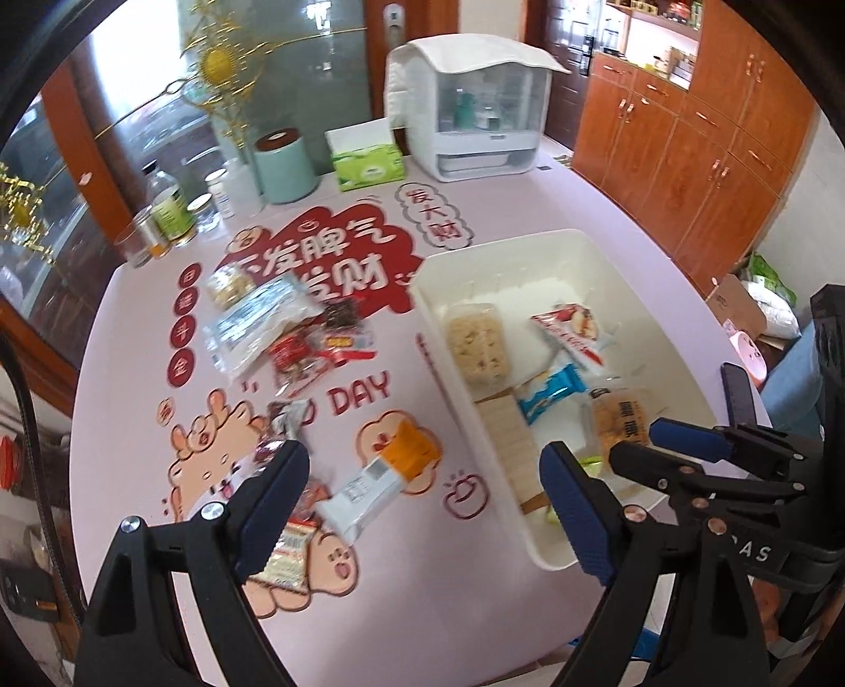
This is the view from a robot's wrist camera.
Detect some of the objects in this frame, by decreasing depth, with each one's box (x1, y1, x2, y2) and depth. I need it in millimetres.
- green tissue box: [332, 143, 405, 191], 527 mm
- teal canister: [254, 128, 318, 204], 485 mm
- green bottle: [143, 161, 196, 246], 442 mm
- white plastic bin: [410, 229, 716, 570], 406 mm
- red and white snack bag: [312, 298, 377, 365], 371 mm
- white plastic packet: [204, 272, 324, 380], 348 mm
- red and white snack bag: [268, 328, 332, 399], 347 mm
- red snack packet: [269, 331, 314, 370], 344 mm
- red and white snack bag: [531, 304, 607, 377], 315 mm
- blue snack packet: [514, 350, 587, 425], 308 mm
- orange and white snack: [315, 420, 439, 545], 298 mm

